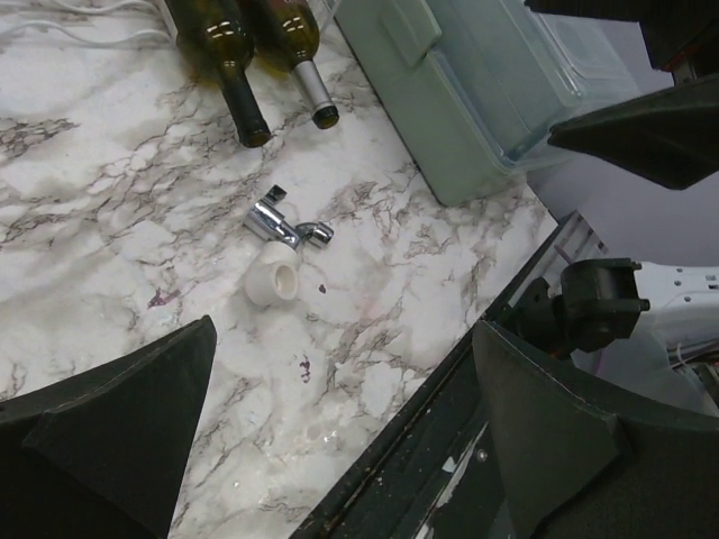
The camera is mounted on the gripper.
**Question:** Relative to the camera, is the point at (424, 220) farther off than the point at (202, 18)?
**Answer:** yes

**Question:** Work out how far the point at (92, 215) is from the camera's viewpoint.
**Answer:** The distance between the camera and the point at (92, 215) comes out to 0.351 meters.

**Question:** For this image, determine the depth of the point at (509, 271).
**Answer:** The point at (509, 271) appears at a camera distance of 0.607 meters.

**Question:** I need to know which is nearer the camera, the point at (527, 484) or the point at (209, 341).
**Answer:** Of the point at (527, 484) and the point at (209, 341), the lower depth value goes to the point at (527, 484).

